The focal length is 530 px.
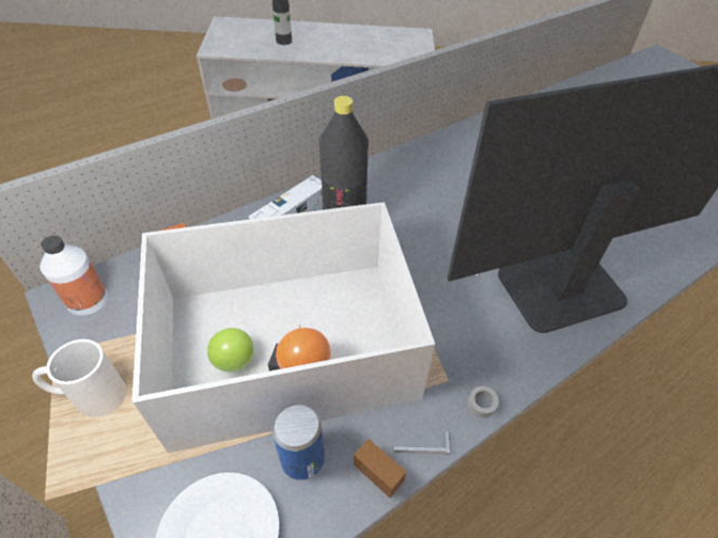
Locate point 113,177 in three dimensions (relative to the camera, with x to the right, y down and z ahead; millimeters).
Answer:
(-468, -175, 1047)

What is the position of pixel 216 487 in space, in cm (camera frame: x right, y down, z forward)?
(-20.2, 31.3, 77.0)

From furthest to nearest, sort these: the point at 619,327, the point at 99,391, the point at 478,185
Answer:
the point at 619,327, the point at 99,391, the point at 478,185

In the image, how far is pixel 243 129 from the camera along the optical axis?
1135 millimetres

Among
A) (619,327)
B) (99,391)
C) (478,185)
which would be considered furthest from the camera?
(619,327)

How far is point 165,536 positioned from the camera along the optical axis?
727mm

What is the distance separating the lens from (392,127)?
4.549 ft

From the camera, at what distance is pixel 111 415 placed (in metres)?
0.85

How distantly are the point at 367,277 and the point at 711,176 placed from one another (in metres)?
0.65

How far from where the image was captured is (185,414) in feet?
2.42

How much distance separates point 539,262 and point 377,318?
0.36 metres

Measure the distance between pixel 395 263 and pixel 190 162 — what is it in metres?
0.52

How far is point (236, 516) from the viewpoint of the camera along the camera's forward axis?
2.467ft

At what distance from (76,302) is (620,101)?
36.26 inches

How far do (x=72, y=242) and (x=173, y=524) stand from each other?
62.1 cm

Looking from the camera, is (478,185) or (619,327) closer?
(478,185)

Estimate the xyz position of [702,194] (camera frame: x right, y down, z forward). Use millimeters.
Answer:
(636, -138, 929)

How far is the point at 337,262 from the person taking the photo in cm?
101.5

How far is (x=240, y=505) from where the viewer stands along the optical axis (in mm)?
761

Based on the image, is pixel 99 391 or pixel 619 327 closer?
pixel 99 391

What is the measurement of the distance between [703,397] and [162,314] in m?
1.90

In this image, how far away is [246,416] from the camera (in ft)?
2.56
